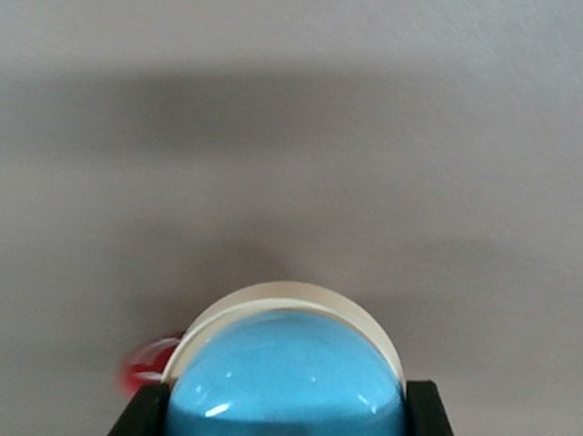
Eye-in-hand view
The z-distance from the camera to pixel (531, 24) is 19 centimeters.
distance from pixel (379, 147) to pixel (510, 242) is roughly 6 centimeters
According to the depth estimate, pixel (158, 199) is 23 centimeters from the camera.
